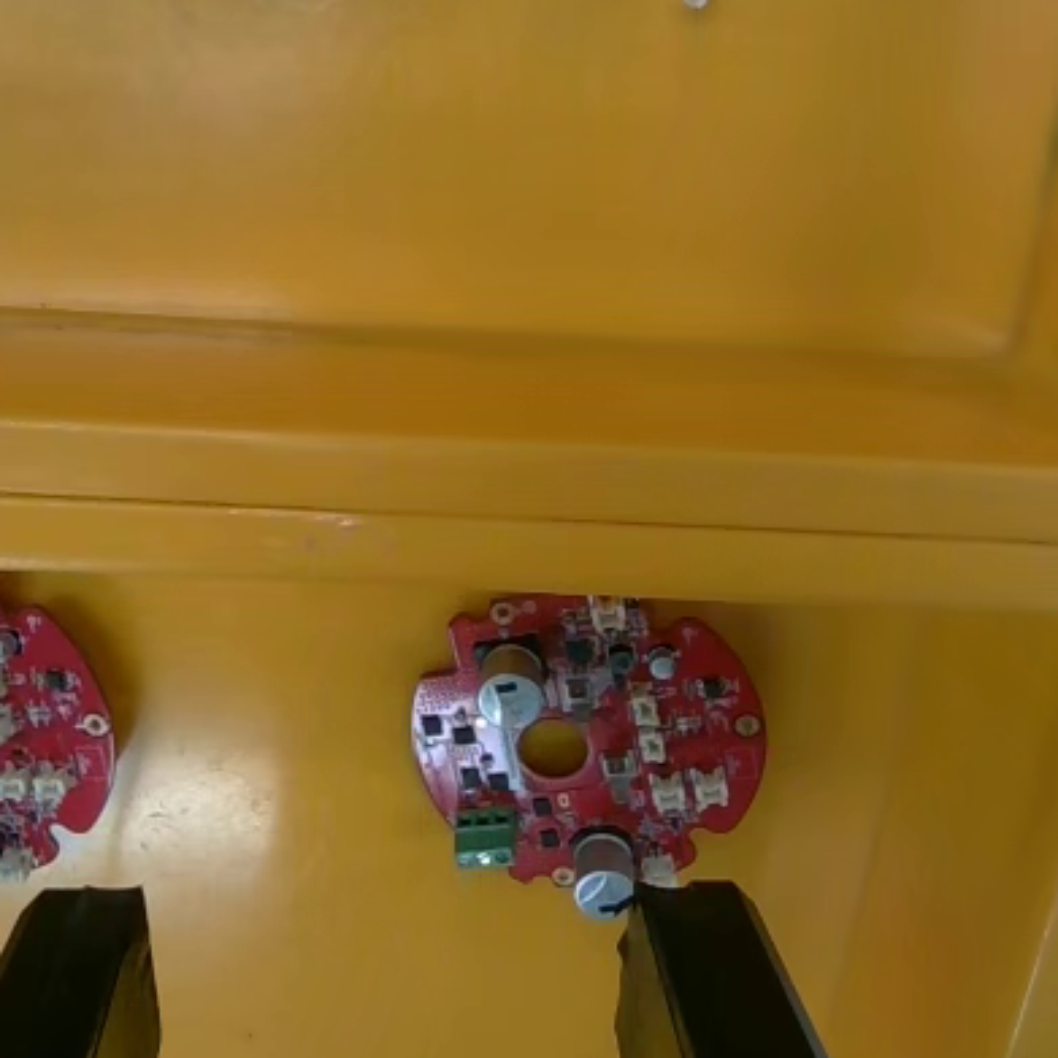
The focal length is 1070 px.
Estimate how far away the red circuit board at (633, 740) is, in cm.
27.9
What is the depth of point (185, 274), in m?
0.248
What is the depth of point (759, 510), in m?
0.200
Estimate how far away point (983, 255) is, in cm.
24.9
